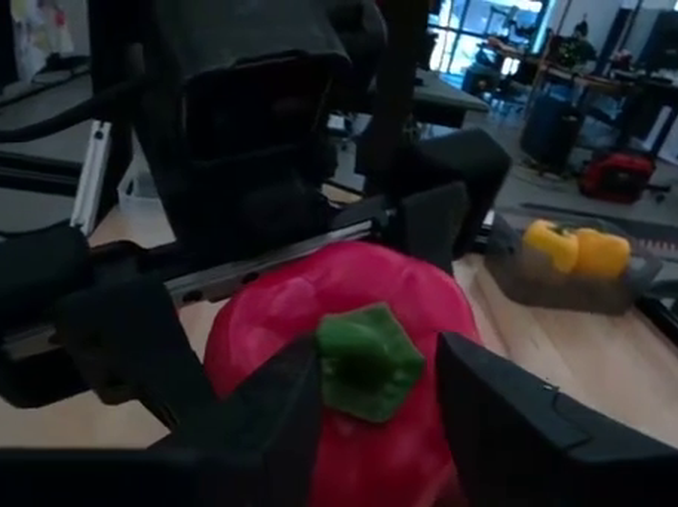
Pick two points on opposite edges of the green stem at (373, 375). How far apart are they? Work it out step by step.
Actual size ≈ 2.5 cm
Opposite edges: (365, 309), (379, 423)
Size in pixels = √((379 - 365)² + (423 - 309)²) = 115 px
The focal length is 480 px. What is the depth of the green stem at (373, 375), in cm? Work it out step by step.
Depth = focal length × actual size / size in pixels = 480 × 2.5 / 115 = 10.4 cm
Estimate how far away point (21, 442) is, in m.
0.320
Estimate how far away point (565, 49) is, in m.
4.615
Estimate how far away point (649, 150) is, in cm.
417.6
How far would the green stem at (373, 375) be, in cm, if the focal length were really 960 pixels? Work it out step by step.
Depth = focal length × actual size / size in pixels = 960 × 2.5 / 115 = 20.9 cm
